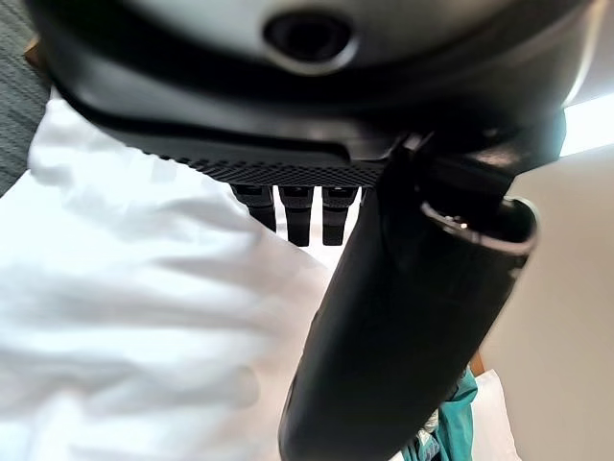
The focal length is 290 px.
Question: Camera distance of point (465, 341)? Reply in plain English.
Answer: From the viewpoint of this photo, point (465, 341) is 6.5 centimeters away.

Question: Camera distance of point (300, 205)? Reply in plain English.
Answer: From the viewpoint of this photo, point (300, 205) is 15.0 centimeters away.

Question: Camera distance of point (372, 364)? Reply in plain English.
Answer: From the viewpoint of this photo, point (372, 364) is 6.8 centimeters away.

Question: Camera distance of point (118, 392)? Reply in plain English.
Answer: From the viewpoint of this photo, point (118, 392) is 13.0 centimeters away.

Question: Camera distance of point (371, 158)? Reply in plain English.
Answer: From the viewpoint of this photo, point (371, 158) is 6.0 centimeters away.

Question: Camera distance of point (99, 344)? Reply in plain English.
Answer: From the viewpoint of this photo, point (99, 344) is 13.4 centimeters away.

